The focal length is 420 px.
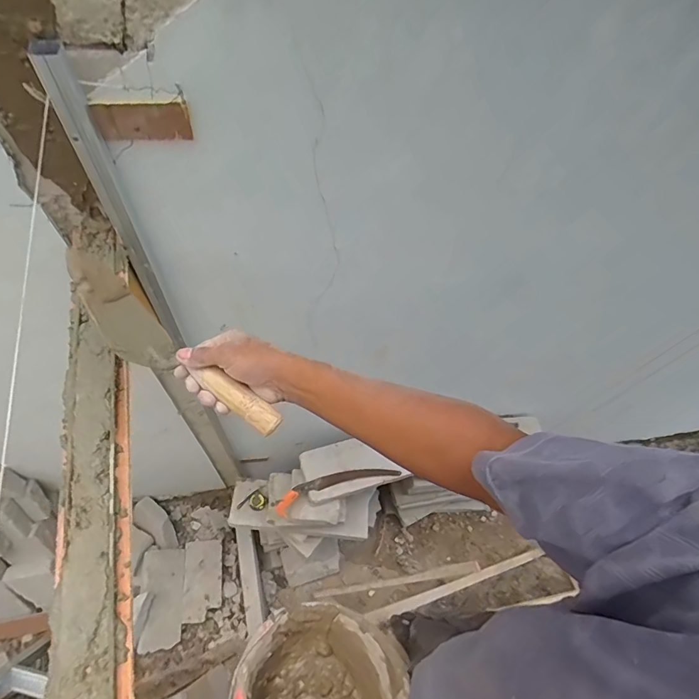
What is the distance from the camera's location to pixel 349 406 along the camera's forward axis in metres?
0.43

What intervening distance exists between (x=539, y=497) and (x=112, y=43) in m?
0.65

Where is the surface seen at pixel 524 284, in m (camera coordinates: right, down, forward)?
(0.526, -0.193, 1.298)

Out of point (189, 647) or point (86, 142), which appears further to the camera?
point (189, 647)

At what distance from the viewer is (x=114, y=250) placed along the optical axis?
2.176ft

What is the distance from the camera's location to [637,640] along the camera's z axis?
0.22 m

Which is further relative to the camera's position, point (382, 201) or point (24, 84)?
point (382, 201)

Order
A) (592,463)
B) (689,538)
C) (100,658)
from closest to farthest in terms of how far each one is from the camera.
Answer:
(689,538), (592,463), (100,658)

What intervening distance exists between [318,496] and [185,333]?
92.0cm

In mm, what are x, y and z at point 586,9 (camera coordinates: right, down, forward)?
(308, -443, 577)

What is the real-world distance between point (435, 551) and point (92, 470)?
94.49 inches

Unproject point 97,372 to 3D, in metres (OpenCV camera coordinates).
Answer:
(-0.348, 0.032, 0.552)

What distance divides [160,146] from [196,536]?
2.29 m

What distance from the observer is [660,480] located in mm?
249

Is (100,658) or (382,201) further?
(382,201)

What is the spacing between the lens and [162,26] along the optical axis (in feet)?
1.54

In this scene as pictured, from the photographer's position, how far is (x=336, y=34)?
0.52m

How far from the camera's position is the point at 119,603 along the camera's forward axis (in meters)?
0.42

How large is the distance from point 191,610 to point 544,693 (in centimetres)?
234.9

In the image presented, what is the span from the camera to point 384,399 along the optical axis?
0.43 metres

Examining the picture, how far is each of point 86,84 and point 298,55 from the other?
10.30 inches

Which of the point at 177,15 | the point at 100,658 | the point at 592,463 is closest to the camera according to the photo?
the point at 592,463

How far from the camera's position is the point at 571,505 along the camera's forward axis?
0.968 feet
